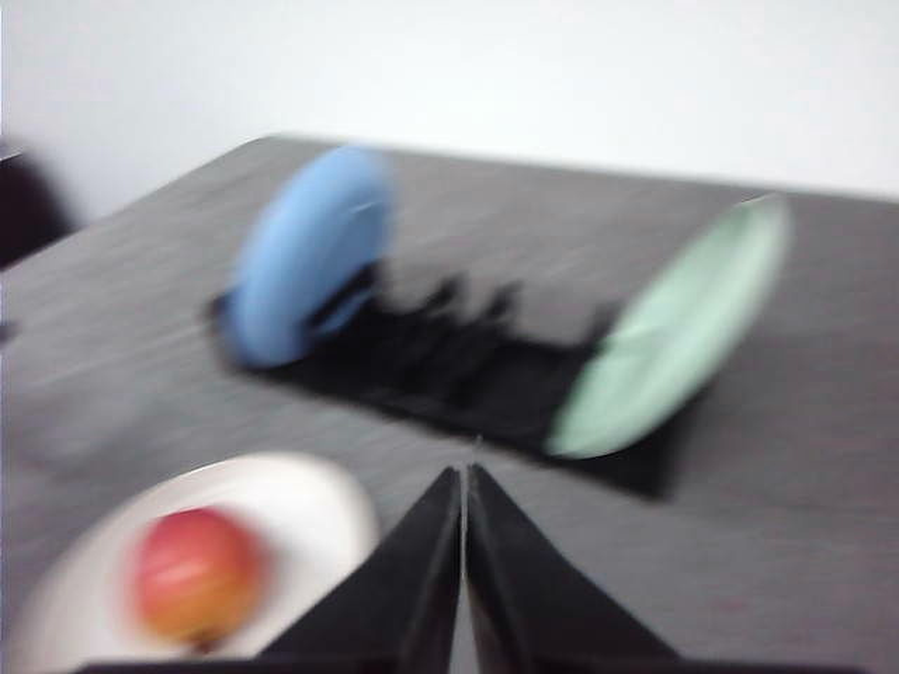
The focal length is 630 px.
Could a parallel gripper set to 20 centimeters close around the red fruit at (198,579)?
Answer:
yes
